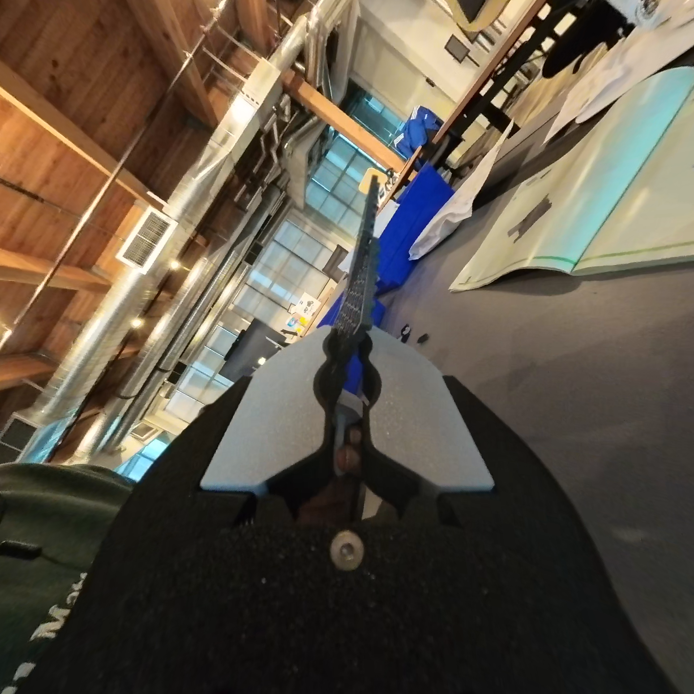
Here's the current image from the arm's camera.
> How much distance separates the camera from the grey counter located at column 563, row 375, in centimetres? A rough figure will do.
about 18 cm
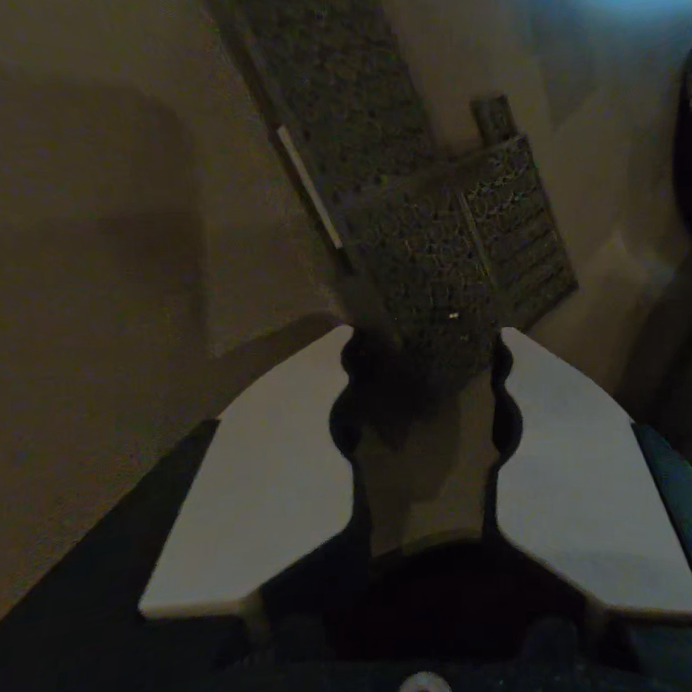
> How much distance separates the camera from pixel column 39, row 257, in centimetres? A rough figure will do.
about 12 cm
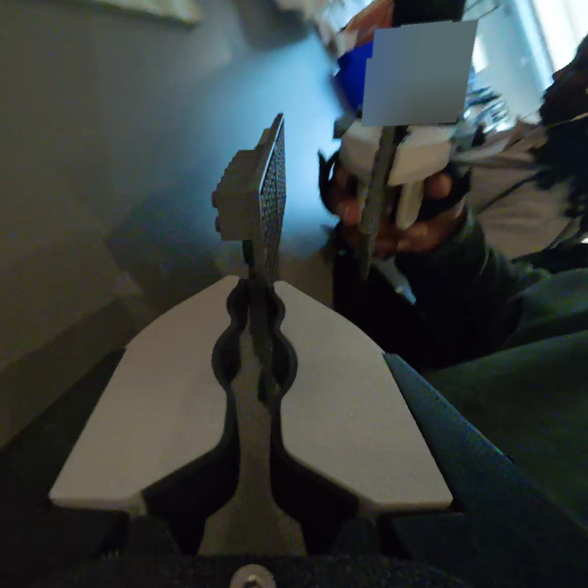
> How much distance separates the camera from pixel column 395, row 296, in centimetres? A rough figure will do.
about 43 cm
